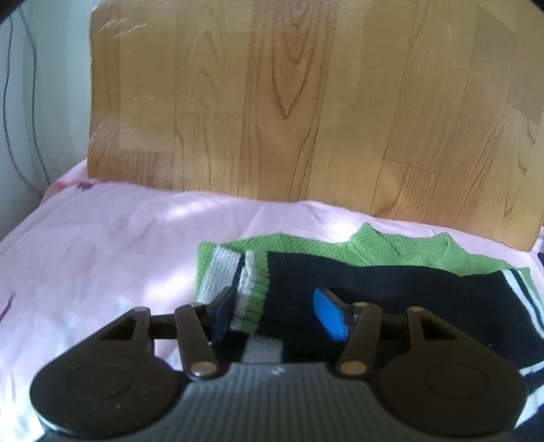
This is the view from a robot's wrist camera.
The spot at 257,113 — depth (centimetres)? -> 26.6 centimetres
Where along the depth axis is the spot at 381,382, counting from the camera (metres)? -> 0.052 metres
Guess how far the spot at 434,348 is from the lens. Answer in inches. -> 2.4 inches
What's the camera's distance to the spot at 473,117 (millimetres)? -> 225 millimetres
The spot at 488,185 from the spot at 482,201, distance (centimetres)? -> 2.7 centimetres
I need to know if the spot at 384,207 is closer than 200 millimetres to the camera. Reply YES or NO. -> NO
